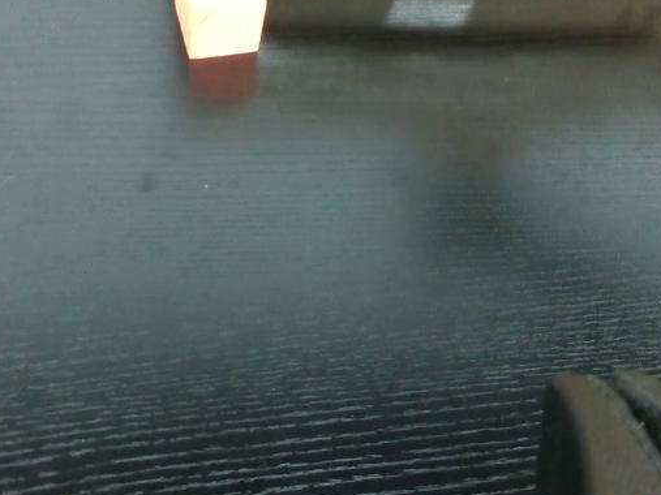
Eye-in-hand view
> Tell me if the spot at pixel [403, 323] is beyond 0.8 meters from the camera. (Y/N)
N
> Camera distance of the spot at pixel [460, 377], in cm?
33.2
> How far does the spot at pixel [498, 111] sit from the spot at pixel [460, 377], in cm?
14.2
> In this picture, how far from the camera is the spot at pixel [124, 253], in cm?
33.0
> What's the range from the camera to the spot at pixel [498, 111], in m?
0.398
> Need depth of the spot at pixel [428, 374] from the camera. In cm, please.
33.0
